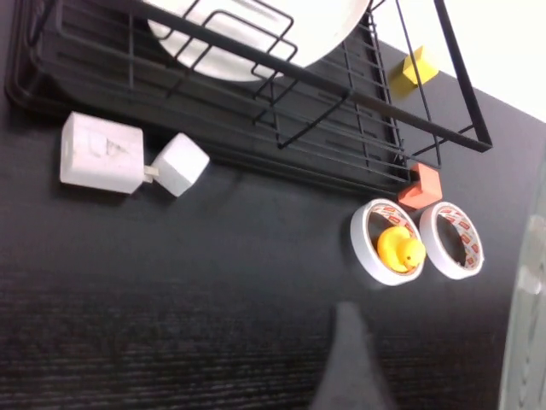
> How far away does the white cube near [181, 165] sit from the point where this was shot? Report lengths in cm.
That's 42.9cm.
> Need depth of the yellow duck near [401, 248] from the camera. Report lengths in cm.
Its depth is about 54.5cm.
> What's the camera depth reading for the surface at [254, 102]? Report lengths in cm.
It's about 51.5cm away.
